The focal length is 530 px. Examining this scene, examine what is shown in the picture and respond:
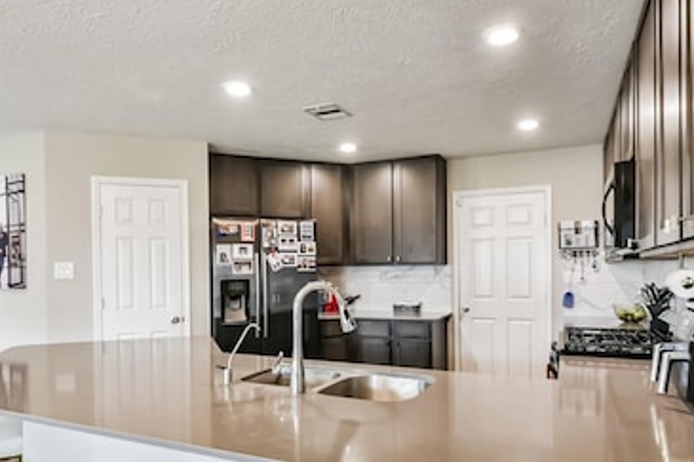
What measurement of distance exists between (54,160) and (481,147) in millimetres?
3369

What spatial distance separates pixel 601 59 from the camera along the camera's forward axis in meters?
2.58

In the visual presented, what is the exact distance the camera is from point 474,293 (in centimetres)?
487

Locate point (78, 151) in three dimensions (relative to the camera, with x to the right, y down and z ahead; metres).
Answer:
(-2.00, -0.58, 3.99)

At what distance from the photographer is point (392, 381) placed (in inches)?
77.6

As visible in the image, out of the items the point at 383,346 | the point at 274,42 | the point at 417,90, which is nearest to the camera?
the point at 274,42

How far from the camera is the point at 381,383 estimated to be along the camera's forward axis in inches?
78.5

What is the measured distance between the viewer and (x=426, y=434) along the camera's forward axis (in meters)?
1.29

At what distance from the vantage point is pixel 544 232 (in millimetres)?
4622

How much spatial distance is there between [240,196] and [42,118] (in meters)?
1.58

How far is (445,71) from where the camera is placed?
2.76 m

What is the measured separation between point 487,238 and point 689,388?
3446 mm

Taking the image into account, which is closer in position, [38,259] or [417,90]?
[417,90]

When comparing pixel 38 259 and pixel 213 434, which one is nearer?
pixel 213 434

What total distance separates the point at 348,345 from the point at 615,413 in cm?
353

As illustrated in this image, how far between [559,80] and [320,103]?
1.38 m

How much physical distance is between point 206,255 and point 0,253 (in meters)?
1.55

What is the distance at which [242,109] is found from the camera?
3394 mm

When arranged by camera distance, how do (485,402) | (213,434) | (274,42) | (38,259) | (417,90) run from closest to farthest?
(213,434)
(485,402)
(274,42)
(417,90)
(38,259)

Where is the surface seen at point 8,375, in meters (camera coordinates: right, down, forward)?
(-1.31, 0.57, 2.03)

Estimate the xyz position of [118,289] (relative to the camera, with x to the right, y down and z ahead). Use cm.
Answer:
(-173, 46, 401)

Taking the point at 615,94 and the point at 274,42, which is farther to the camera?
the point at 615,94

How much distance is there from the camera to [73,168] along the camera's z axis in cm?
397
